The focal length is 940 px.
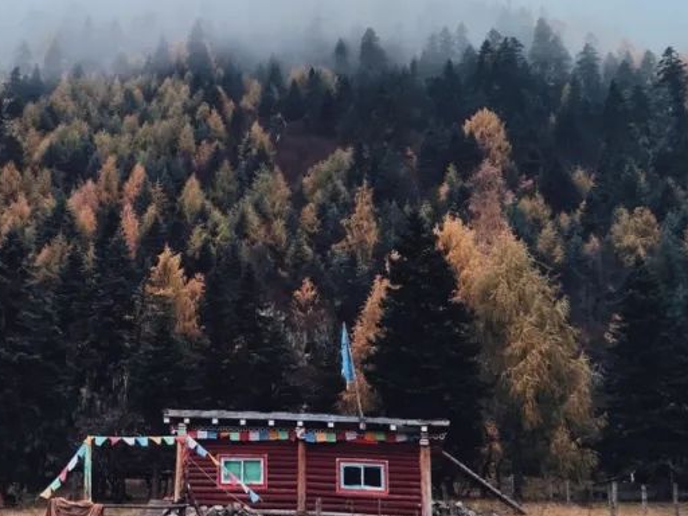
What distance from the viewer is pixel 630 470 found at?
183 ft

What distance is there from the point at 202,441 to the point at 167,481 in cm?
1040

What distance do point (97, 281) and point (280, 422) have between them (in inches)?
1034

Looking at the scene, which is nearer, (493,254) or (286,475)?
(286,475)

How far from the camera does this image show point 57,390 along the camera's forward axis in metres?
52.3

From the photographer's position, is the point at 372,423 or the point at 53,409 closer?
the point at 372,423

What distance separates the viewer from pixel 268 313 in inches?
2550

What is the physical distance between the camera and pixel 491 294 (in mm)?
55774

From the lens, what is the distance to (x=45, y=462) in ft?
169

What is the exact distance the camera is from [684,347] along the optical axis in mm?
54825

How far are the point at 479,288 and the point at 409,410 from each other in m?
10.2

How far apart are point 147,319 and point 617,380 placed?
30.2 metres

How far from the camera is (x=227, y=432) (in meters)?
39.1

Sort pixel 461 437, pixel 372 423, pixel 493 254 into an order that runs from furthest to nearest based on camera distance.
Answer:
pixel 493 254, pixel 461 437, pixel 372 423

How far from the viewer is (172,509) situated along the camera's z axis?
2948cm

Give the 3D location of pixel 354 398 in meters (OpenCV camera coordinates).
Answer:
(0.40, 7.81, 53.88)

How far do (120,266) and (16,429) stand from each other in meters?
17.3

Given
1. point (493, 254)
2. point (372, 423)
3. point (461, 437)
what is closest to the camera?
point (372, 423)

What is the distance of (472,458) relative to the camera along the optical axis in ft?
168

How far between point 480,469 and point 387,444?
52.1 feet

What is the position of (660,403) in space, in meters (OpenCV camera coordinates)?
(16.34, 7.53, 52.95)

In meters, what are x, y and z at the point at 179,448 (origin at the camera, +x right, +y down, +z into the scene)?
(-6.62, 7.58, 37.54)

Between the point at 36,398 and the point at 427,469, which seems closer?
the point at 427,469
